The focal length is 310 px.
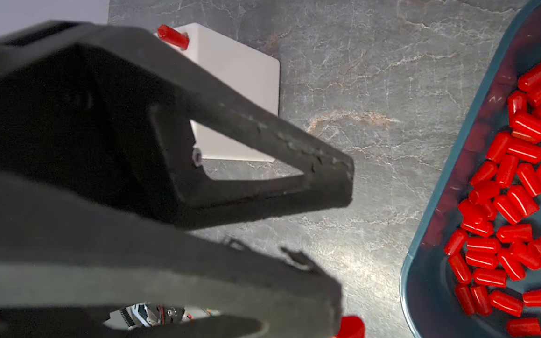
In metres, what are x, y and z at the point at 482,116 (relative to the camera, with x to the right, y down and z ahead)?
(0.139, -0.033, 0.185)

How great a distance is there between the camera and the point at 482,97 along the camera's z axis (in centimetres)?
17.5

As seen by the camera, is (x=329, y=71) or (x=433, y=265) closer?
(x=433, y=265)

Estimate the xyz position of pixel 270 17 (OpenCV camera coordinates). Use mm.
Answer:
(6, -163, 390)

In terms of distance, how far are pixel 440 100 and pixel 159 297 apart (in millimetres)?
262

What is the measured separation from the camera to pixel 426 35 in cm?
26.1

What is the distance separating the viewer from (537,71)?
7.59 inches

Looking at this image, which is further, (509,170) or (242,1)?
(242,1)

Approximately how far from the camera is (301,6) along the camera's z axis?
1.176 feet

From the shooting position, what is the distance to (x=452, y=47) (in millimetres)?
247

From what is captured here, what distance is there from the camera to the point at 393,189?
0.279 metres

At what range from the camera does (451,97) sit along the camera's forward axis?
0.245 metres

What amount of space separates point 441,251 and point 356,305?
111 millimetres

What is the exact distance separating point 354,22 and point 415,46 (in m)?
0.070

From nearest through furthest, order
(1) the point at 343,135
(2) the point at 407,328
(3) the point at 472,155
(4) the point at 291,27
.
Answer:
(3) the point at 472,155
(2) the point at 407,328
(1) the point at 343,135
(4) the point at 291,27

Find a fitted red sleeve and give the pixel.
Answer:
(172, 36)

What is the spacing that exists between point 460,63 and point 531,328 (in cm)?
20.3

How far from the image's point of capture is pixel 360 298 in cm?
30.2

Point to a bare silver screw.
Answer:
[197,157]
